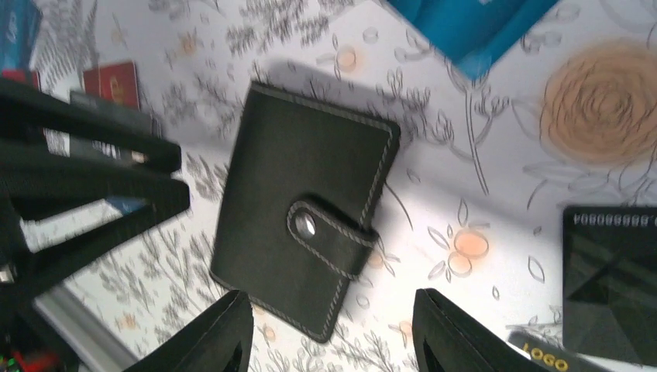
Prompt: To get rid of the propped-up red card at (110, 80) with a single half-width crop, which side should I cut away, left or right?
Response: Left

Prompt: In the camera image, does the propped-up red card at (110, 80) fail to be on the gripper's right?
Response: Yes

